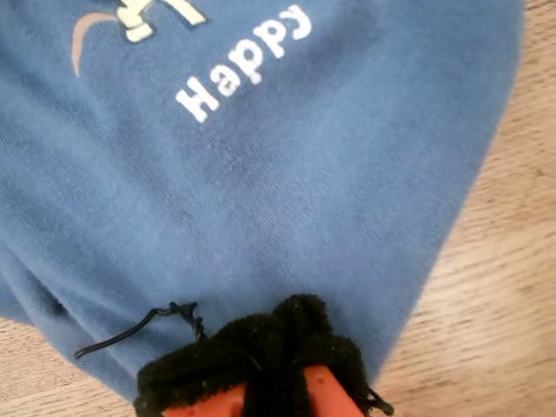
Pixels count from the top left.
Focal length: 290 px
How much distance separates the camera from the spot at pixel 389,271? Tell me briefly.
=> Its depth is about 9.9 centimeters.
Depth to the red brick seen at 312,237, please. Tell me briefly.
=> I can't see the red brick here.
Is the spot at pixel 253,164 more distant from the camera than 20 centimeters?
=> Nope.
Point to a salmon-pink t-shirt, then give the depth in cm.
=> I don't see any salmon-pink t-shirt in this image.
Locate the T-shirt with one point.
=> 261,174
